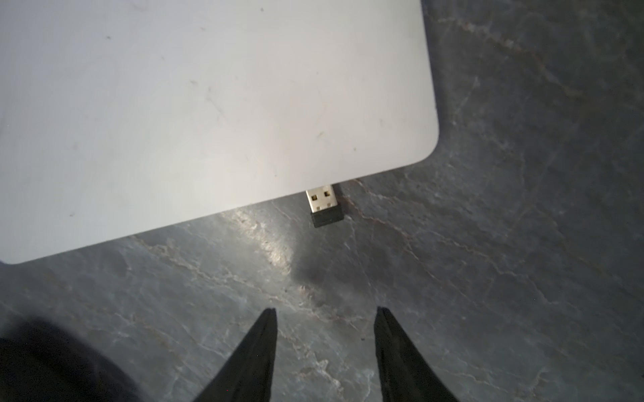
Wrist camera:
(1) How far is the point at x=441, y=253 from me, looking through this camera, in cm? Format: JSON
Solution: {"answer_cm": 10.6}
(2) Based on this photo, what's the distance between the point at x=260, y=109 and the point at x=227, y=75, in cm? Format: JSON
Solution: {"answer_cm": 1.7}
(3) how far is it the point at x=281, y=54 to the point at x=201, y=17
(Unit: cm) Format: JSON
Solution: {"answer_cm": 3.3}
(4) How much distance separates the camera from the point at x=227, y=75, in cm? Format: JSON
Solution: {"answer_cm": 8.7}
(5) Let me check the distance from the point at x=451, y=202 to the point at x=512, y=36. (Unit: cm) Format: JSON
Solution: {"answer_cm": 6.4}
(6) Estimate the distance between the camera and the point at x=260, y=109. (Unit: cm) Format: JSON
Solution: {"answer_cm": 8.8}
(7) the depth at the point at x=201, y=17, in cm? Format: JSON
Solution: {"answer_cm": 8.5}
(8) At what distance from the camera does the point at x=451, y=202 appear, in cm? Format: JSON
Solution: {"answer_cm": 10.1}
